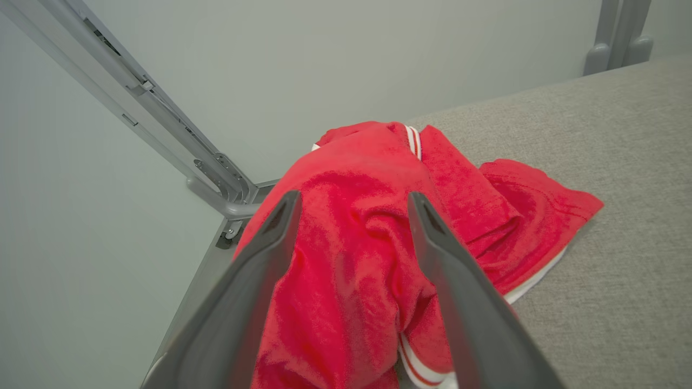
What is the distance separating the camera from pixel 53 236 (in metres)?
0.464

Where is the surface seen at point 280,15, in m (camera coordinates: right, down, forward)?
(-0.128, -0.340, 0.517)

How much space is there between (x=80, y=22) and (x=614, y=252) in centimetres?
91.1

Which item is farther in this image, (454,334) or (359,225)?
(359,225)

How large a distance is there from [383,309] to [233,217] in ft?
2.674

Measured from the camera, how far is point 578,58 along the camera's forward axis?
1.645 ft

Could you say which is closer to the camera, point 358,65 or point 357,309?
point 357,309

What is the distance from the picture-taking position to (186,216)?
0.717 m

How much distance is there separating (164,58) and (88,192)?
13.49 inches

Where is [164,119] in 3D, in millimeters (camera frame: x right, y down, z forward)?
(-487, -180, 701)

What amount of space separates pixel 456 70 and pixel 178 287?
0.840 meters

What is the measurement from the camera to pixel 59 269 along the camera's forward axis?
0.466m

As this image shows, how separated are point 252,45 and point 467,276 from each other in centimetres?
64.3

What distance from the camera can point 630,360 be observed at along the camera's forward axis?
12.1 cm

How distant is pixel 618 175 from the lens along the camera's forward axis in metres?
0.179

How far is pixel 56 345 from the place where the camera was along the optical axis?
17.39 inches

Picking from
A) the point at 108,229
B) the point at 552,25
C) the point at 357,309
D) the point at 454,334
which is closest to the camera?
the point at 454,334

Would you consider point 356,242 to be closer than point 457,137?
Yes

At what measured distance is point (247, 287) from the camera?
0.217 feet

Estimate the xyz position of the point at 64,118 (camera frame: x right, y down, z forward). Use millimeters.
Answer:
(-562, -137, 501)

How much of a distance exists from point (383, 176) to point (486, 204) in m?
0.089

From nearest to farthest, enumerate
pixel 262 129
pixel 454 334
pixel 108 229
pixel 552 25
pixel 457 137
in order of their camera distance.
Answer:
1. pixel 454 334
2. pixel 457 137
3. pixel 552 25
4. pixel 108 229
5. pixel 262 129

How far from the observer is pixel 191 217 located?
72.9cm
